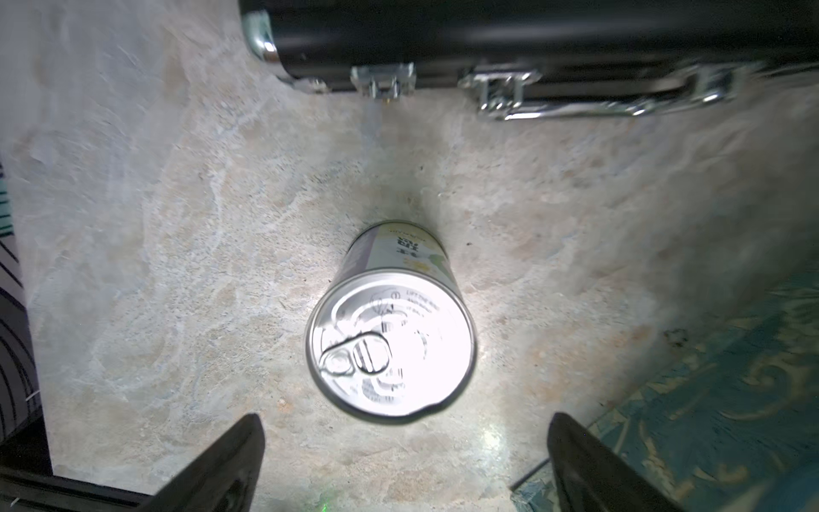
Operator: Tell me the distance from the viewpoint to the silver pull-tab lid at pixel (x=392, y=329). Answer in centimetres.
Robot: 12.2 cm.
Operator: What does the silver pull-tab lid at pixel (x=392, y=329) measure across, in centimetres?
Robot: Somewhere near 7.2 cm.
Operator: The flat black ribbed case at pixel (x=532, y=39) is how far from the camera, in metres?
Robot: About 0.106 m.
